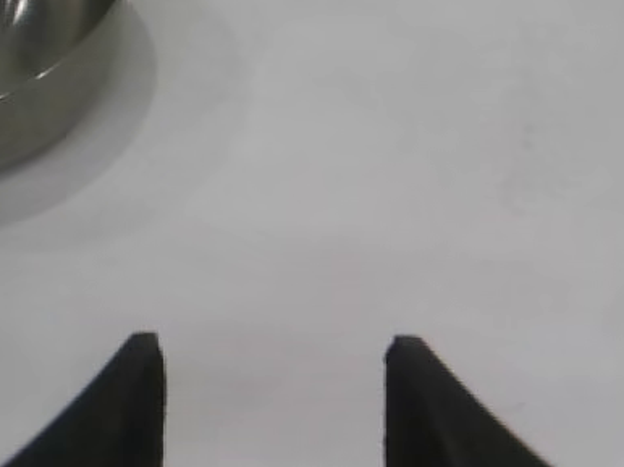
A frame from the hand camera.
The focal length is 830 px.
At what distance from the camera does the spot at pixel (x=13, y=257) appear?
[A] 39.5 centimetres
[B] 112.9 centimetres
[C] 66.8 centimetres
A
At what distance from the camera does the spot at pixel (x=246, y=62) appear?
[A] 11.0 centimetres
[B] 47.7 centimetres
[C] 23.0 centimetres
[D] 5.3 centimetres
B
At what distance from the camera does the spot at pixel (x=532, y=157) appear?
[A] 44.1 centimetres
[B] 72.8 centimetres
A
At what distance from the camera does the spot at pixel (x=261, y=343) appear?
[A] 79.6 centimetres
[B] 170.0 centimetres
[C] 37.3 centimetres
C
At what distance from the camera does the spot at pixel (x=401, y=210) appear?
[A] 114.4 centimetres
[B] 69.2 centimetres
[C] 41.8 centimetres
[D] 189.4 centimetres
C
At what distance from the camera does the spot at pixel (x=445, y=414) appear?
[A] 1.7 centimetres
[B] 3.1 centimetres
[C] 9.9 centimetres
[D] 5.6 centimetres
C
